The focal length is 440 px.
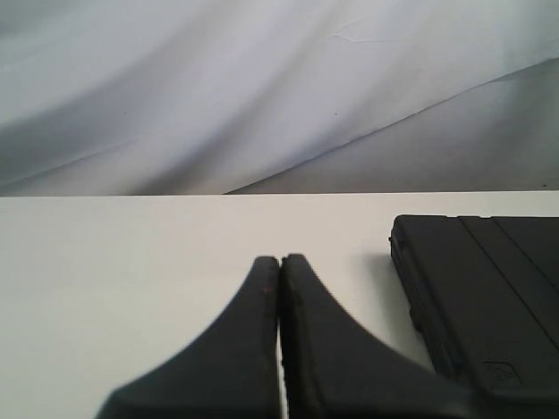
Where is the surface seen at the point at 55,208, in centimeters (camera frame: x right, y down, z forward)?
(-33.7, -0.2, 66.6)

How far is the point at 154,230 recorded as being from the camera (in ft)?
1.977

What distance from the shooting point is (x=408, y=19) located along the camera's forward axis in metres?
0.855

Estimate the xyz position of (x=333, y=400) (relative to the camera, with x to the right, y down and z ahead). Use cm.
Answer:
(0.6, 2.3, 5.4)

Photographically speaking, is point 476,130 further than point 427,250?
Yes

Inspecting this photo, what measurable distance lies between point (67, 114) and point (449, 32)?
2.560 ft

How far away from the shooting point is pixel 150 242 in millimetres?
573

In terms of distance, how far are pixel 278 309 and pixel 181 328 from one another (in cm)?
35.8

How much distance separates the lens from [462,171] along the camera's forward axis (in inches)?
39.26

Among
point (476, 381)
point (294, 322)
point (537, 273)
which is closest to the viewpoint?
point (294, 322)

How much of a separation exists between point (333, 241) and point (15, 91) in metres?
0.707

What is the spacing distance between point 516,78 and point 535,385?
79.4cm

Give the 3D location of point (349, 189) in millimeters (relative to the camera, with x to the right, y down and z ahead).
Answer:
(159, -45, 1002)

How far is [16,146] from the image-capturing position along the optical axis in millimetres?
902

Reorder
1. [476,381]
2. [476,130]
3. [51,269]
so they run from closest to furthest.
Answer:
[476,381] → [51,269] → [476,130]

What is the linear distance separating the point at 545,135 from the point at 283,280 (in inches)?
41.59

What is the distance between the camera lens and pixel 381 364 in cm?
6.7

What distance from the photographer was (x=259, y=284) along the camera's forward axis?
0.323ft

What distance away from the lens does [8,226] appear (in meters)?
0.614

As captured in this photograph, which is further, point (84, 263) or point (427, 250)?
point (84, 263)

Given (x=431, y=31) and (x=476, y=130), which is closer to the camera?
(x=431, y=31)

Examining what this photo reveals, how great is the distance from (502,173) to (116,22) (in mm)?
876

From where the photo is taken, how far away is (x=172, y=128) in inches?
35.67
